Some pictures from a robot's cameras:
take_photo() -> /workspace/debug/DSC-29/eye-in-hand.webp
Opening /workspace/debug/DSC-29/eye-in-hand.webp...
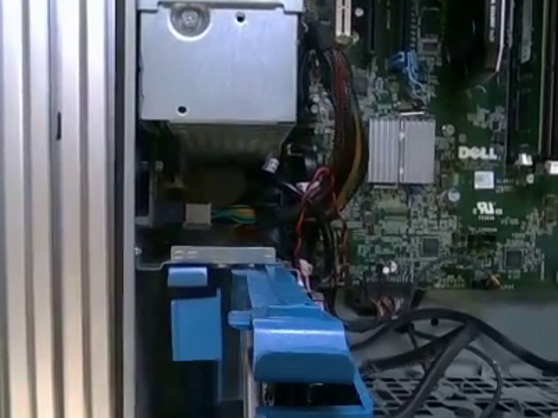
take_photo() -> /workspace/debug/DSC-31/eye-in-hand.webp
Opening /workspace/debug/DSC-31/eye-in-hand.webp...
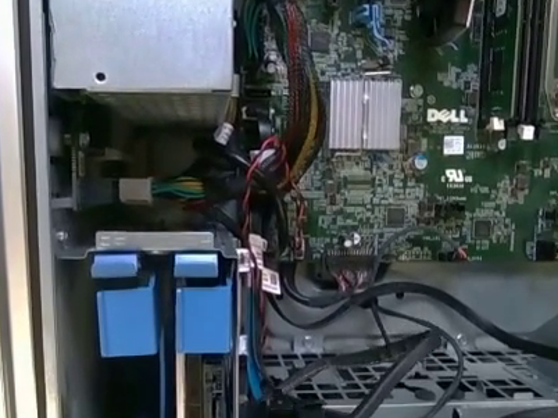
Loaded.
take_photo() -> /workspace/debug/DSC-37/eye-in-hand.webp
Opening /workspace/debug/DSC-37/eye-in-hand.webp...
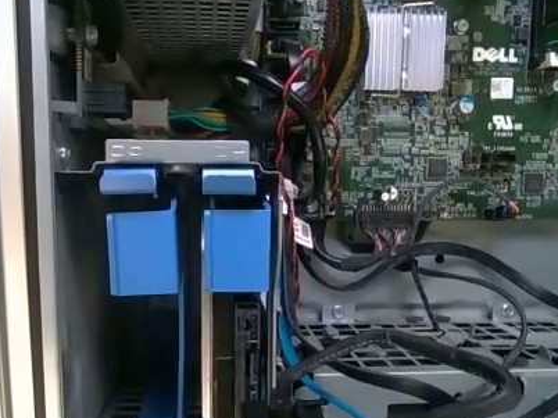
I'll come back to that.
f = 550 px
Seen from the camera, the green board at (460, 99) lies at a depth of 32cm.
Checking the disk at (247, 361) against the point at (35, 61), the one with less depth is the point at (35, 61).
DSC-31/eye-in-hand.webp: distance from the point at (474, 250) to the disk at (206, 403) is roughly 23cm
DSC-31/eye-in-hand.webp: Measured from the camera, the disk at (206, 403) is 21cm away.
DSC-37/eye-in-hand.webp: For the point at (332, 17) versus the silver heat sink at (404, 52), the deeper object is the silver heat sink at (404, 52).
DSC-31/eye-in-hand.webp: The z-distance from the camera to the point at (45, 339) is 19cm.
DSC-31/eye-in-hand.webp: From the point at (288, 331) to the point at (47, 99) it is 23cm.
